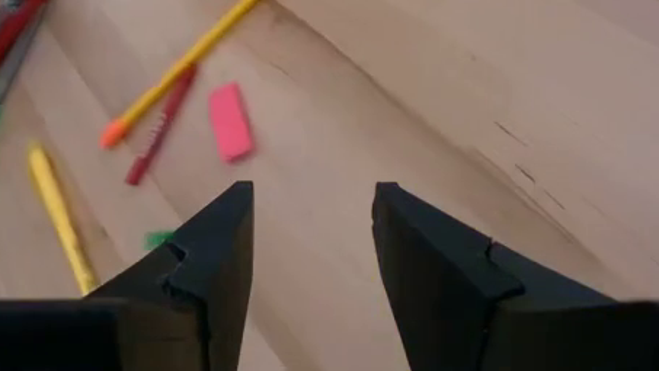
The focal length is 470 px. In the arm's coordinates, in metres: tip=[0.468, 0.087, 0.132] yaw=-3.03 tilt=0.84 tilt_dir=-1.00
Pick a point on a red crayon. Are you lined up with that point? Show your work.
Red crayon: pixel (159, 127)
Going straight down, the gripper lands at: (422, 254)
Gap right in the picture ~ -0.157 m
Gap up in the picture ~ 0.085 m
Picture right, in the arm's axes = (cos(yaw), sin(yaw)) = (cos(-3.03), sin(-3.03)) = (-0.994, -0.111)
Picture up, in the arm's axes = (-sin(yaw), cos(yaw)) = (0.111, -0.994)
Move = gap right * picture right + gap up * picture up = -0.157 * (-0.994, -0.111) + 0.085 * (0.111, -0.994) = (0.165, -0.067) m
Goal = tip + move = (0.468, 0.087) + (0.165, -0.067) = (0.633, 0.020) m
Distance to move = sqrt(0.165**2 + (-0.067)**2) = 0.178 m
Lined up (within 0.02 m)? 0.178 >= 0.02, so no
